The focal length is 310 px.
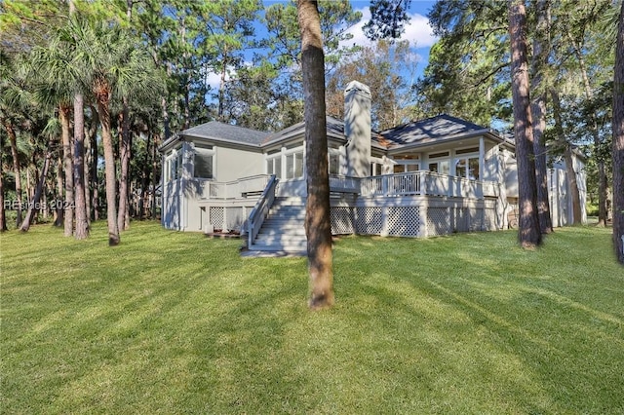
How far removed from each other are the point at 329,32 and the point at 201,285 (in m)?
25.2

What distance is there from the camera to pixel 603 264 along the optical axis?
645cm

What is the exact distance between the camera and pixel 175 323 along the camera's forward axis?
3.83 meters

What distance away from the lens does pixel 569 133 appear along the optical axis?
1015 cm

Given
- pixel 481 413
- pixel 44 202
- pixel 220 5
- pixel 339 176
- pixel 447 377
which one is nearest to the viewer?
pixel 481 413

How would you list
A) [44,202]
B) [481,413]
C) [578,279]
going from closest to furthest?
[481,413] < [578,279] < [44,202]

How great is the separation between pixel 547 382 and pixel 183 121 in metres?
29.1

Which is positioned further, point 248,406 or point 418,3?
point 418,3

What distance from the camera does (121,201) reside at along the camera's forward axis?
15.4m

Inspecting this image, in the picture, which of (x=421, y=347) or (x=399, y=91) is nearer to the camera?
(x=421, y=347)

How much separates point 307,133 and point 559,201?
21.6m

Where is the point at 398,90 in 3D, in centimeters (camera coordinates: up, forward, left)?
(1012, 2667, -743)

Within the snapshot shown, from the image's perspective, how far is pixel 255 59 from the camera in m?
26.5

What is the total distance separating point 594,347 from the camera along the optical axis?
10.1ft

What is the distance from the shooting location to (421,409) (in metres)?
2.25

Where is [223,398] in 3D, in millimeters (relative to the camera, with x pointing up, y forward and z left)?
(-1490, 2408, 686)

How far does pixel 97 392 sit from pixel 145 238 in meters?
10.8

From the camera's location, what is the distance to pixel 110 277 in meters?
6.12

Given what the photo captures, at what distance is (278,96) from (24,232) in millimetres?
20354

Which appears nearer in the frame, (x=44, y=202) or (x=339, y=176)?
(x=339, y=176)

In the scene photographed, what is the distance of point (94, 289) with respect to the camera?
17.4 ft

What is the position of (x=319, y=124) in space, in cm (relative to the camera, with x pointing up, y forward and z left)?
(108, 400, -9)

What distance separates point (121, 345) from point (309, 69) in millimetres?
3899
